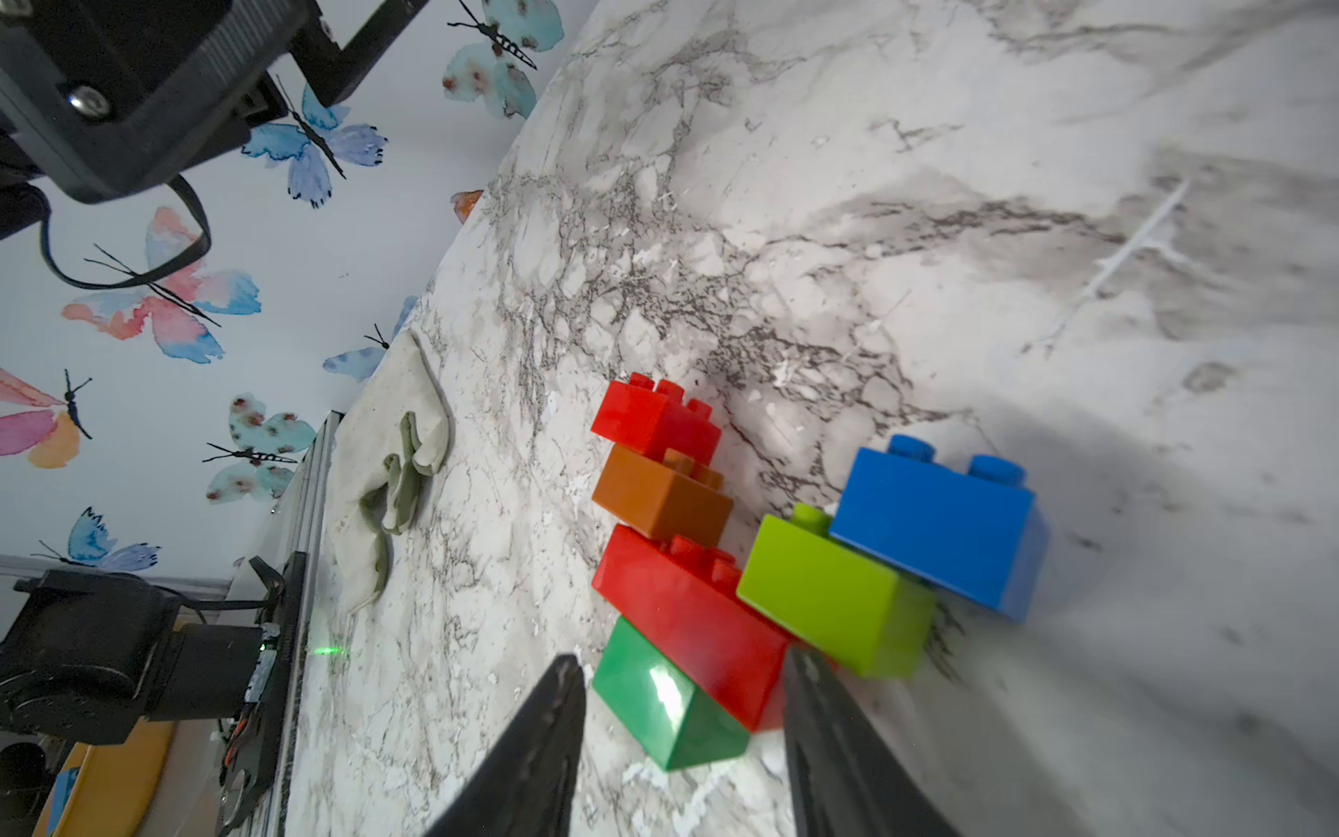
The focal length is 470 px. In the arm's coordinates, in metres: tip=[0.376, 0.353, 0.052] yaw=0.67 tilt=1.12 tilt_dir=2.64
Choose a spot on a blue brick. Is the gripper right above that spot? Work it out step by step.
Blue brick: pixel (955, 527)
Where the gripper would land: (712, 685)
Offset right in the picture ≈ 0.055 m
Offset up in the picture ≈ 0.023 m
Picture right, in the arm's axes = (cos(yaw), sin(yaw)) = (cos(0.67), sin(0.67)) = (0.784, 0.621)
Picture up, in the arm's axes = (-sin(yaw), cos(yaw)) = (-0.621, 0.784)
Move = offset right × picture right + offset up × picture up = 0.055 × (0.784, 0.621) + 0.023 × (-0.621, 0.784) = (0.029, 0.052) m
New position = tip + move = (0.376, 0.353) + (0.029, 0.052) = (0.405, 0.405) m
Length of the move = √(0.029² + 0.052²) = 0.060 m
Lined up (within 0.02 m)? 0.060 ≥ 0.02, so no
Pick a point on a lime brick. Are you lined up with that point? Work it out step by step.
Lime brick: pixel (825, 591)
Where the gripper would land: (712, 685)
Offset right in the picture ≈ 0.030 m
Offset up in the picture ≈ 0.016 m
Picture right, in the arm's axes = (cos(yaw), sin(yaw)) = (cos(0.67), sin(0.67)) = (0.784, 0.621)
Picture up, in the arm's axes = (-sin(yaw), cos(yaw)) = (-0.621, 0.784)
Move = offset right × picture right + offset up × picture up = 0.030 × (0.784, 0.621) + 0.016 × (-0.621, 0.784) = (0.014, 0.031) m
New position = tip + move = (0.376, 0.353) + (0.014, 0.031) = (0.390, 0.384) m
Length of the move = √(0.014² + 0.031²) = 0.034 m
Lined up (within 0.02 m)? 0.034 ≥ 0.02, so no
